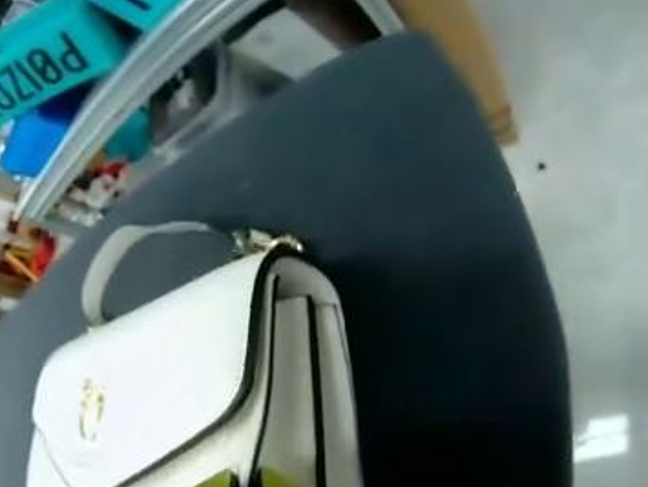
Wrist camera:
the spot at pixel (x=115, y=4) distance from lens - 481 mm
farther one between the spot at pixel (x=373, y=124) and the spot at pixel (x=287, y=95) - The spot at pixel (x=287, y=95)
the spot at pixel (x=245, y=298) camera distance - 116 mm
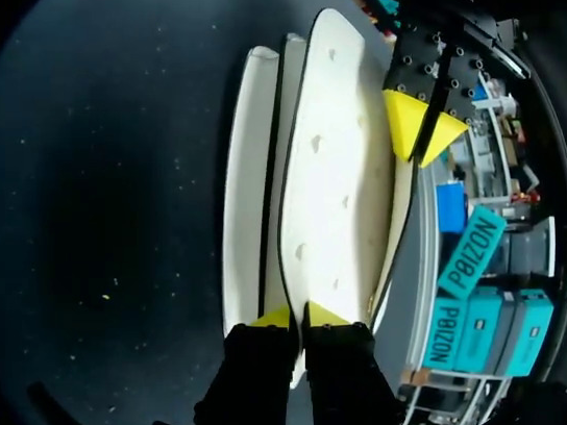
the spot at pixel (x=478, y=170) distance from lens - 1672 mm
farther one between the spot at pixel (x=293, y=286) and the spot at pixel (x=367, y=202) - The spot at pixel (x=367, y=202)
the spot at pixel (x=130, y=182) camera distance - 93 mm
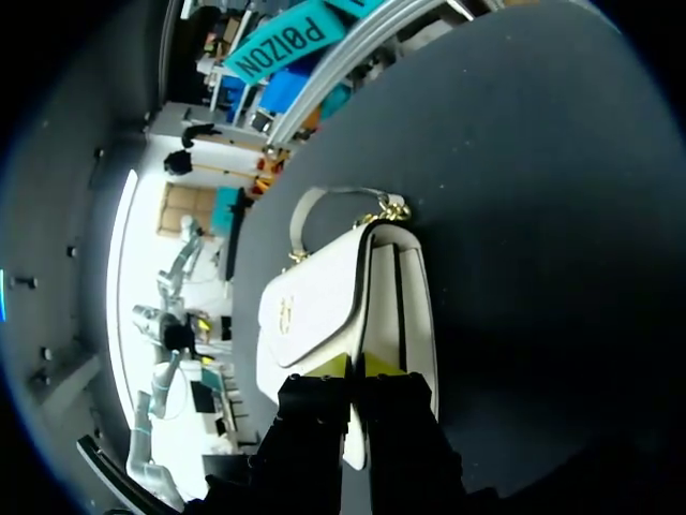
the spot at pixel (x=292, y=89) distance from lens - 559 mm
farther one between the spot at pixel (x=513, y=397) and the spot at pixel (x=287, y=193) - The spot at pixel (x=287, y=193)
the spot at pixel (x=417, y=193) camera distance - 151 mm
